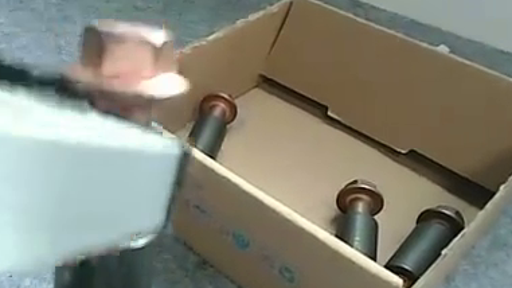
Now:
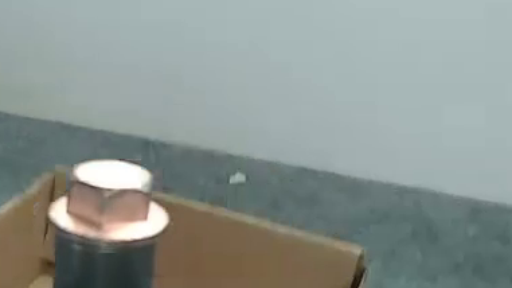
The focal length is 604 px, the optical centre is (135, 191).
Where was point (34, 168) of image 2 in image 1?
[250, 7]
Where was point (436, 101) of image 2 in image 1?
out of view
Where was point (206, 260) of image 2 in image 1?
[415, 93]
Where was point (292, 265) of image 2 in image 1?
[497, 107]
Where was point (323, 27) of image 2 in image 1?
out of view
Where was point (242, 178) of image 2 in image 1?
[447, 50]
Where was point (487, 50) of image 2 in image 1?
out of view
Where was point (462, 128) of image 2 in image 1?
out of view
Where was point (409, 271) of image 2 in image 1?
out of view
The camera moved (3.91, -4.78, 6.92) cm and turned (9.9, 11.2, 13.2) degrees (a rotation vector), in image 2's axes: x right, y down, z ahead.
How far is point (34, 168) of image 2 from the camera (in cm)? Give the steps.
Match in image 1: (250, 7)
Lens distortion: small
Corrected for the turn = (250, 7) rotated by (-9.9, -11.2, -13.2) degrees = (98, 110)
Disparity in x = 98 - 34 = 64 px
Pixels from centre = 98 - 135 = -37 px
Depth = (focal length * move right - pixels from centre * move ahead) / disparity = (604 * 3.91 - (-37) * 6.92) / 64 = (2361.64 - (-256.04)) / 64 = 2617.68 / 64 = 40.9 cm
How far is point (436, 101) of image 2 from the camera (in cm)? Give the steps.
Match in image 1: out of view, so can't triangulate
Depth: about 34.1 cm
